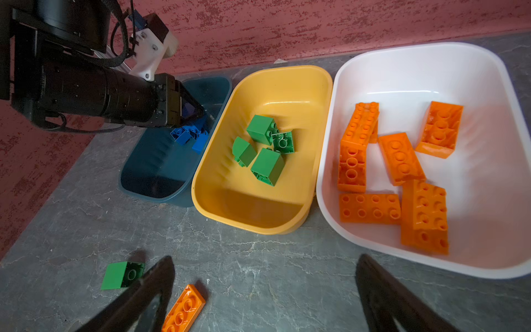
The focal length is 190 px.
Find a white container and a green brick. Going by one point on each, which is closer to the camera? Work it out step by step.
White container: pixel (454, 73), depth ~ 23.3 cm
Green brick: pixel (262, 128), depth ~ 30.2 cm
Depths: 23.3 < 30.2
Closer to the camera: white container
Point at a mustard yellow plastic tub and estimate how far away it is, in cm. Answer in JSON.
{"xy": [288, 93], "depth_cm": 33.8}
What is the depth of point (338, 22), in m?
0.36
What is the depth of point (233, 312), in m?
0.23
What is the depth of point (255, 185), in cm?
29.5
